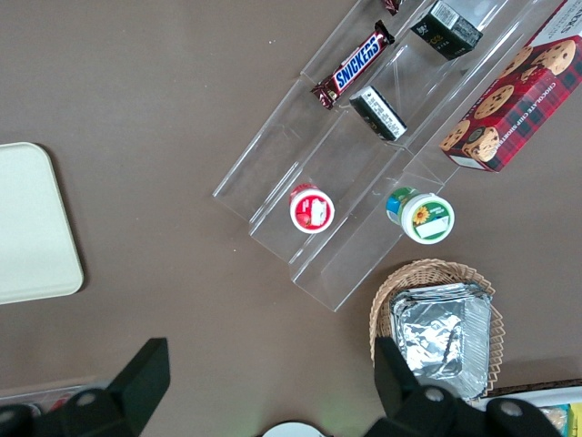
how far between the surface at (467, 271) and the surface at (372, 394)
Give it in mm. 301 millimeters
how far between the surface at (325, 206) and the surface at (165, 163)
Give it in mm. 312 millimeters
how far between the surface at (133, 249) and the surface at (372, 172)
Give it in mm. 421 millimeters
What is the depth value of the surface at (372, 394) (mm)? 698 millimeters
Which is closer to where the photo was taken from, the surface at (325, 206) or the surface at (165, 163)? the surface at (325, 206)
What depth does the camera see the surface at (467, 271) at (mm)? 611 millimeters
